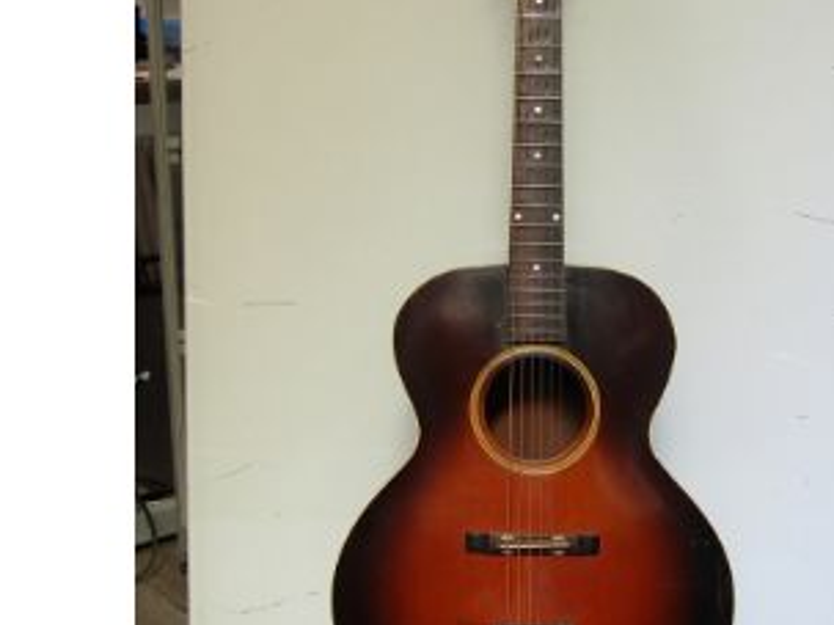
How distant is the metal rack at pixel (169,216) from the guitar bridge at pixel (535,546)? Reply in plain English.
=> They're about 0.82 meters apart.
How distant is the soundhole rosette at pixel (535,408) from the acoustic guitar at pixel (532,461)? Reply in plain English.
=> They're about 0.07 meters apart.
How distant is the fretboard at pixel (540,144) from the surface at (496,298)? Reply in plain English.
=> They're about 0.16 meters apart.
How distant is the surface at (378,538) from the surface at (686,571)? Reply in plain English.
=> They're about 0.31 meters apart.
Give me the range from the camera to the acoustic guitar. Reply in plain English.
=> That's 1.64 meters.
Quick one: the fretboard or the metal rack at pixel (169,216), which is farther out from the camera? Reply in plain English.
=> That would be the metal rack.
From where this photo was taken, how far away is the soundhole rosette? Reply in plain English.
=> The camera is 1.69 meters from the soundhole rosette.
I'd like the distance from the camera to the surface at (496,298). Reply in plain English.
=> Depth: 1.63 meters.
